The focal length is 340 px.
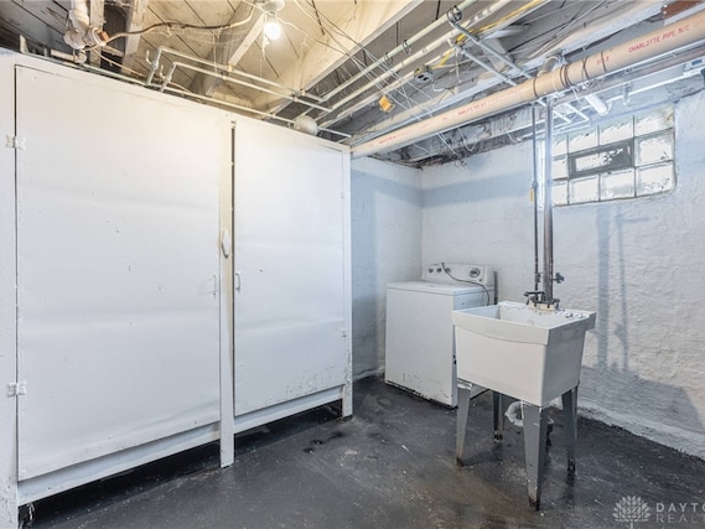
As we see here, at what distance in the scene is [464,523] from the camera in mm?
1466

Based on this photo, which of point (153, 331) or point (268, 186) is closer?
point (153, 331)

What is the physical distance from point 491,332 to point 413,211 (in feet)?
6.86

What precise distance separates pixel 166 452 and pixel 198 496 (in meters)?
0.28

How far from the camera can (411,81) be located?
1.89 metres

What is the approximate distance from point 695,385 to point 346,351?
2131 mm

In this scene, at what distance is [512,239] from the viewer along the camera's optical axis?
9.43 feet

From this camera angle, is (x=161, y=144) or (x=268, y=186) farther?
(x=268, y=186)

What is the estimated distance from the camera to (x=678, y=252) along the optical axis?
2048 mm

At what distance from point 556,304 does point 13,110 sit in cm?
272

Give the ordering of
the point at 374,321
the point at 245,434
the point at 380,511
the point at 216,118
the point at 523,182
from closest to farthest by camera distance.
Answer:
the point at 380,511 < the point at 216,118 < the point at 245,434 < the point at 523,182 < the point at 374,321

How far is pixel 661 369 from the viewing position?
6.93 feet

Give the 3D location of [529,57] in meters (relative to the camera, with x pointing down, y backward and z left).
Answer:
(-1.02, -1.65, -0.87)

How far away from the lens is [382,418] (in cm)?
243

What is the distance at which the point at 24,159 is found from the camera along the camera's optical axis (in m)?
1.37

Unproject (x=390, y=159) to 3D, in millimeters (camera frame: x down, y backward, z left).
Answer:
(-1059, -3373, -386)

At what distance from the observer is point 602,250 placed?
2.37m

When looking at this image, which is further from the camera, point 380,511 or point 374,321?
point 374,321

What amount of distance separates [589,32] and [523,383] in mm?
1567

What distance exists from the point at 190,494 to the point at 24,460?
0.69 m

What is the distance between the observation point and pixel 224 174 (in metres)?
1.88

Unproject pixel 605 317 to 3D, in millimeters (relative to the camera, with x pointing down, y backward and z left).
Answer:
(375, -2355, -1781)

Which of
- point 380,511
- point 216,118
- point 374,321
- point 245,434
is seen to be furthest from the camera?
point 374,321
